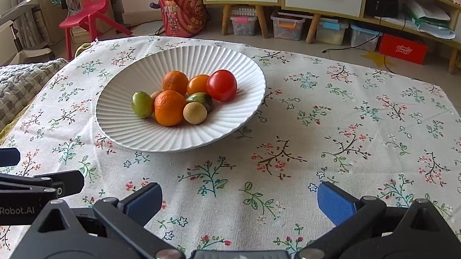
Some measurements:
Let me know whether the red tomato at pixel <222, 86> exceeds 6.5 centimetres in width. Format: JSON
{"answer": false}
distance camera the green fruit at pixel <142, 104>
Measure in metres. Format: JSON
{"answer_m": 0.270}
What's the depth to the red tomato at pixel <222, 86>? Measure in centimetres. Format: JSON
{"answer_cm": 27.9}
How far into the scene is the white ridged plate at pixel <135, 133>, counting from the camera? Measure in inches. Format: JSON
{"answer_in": 9.7}
